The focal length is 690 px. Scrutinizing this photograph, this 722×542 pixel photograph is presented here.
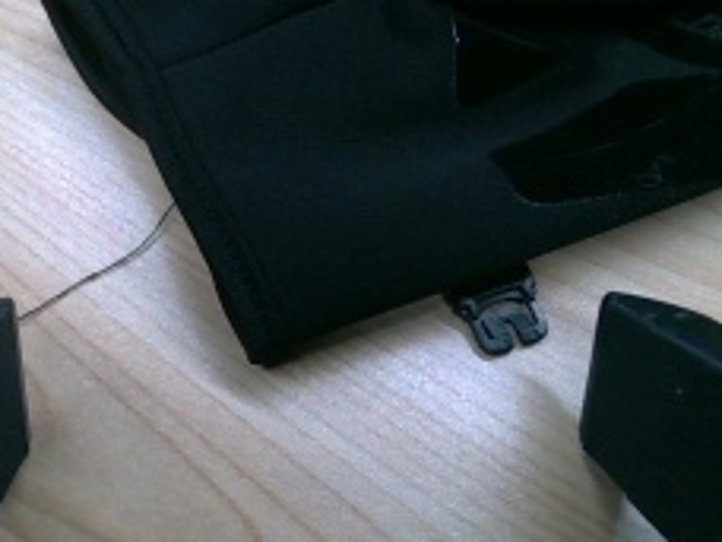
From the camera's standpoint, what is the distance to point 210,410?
100 mm

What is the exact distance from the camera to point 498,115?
12.4 cm

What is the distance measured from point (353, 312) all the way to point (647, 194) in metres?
0.049

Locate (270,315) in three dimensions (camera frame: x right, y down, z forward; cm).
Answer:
(-1.3, 0.6, 9.7)

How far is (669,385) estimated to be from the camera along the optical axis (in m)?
0.080

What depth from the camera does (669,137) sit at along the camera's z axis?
12.0 centimetres

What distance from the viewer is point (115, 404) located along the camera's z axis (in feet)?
0.321

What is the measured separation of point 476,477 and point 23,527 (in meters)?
0.064

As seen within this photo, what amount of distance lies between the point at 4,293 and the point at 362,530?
6.6 centimetres

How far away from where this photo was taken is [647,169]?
4.54 inches

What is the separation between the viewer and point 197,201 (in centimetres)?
10.0

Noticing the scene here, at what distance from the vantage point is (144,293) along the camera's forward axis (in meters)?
0.107

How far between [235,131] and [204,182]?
1.1 centimetres

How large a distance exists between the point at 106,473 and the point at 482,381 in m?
0.058

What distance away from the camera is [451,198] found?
10.8 centimetres

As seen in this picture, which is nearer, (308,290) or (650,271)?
(308,290)

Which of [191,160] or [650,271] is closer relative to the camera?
[191,160]

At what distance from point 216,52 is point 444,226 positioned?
0.155ft

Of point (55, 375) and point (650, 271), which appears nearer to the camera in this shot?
point (55, 375)

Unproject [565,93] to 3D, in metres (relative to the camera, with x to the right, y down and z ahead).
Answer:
(0.036, -0.032, 0.132)

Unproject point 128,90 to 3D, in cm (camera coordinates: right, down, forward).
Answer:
(-3.8, -2.9, 10.8)
